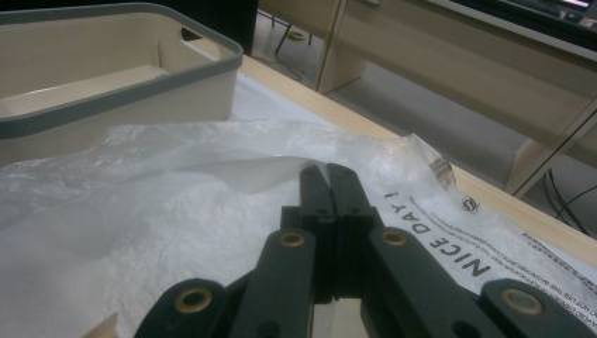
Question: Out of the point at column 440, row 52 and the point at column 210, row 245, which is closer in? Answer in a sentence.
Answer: Measured from the camera, the closer of the point at column 440, row 52 and the point at column 210, row 245 is the point at column 210, row 245.

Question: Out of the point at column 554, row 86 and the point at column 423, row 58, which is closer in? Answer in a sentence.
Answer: Measured from the camera, the closer of the point at column 554, row 86 and the point at column 423, row 58 is the point at column 554, row 86.

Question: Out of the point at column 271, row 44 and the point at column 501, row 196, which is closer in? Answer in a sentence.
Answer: Measured from the camera, the closer of the point at column 271, row 44 and the point at column 501, row 196 is the point at column 501, row 196.

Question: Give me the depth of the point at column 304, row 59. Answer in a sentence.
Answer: The depth at the point at column 304, row 59 is 228 cm.

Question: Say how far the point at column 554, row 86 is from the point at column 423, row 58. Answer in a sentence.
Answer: The direct distance between the point at column 554, row 86 and the point at column 423, row 58 works out to 52 cm.

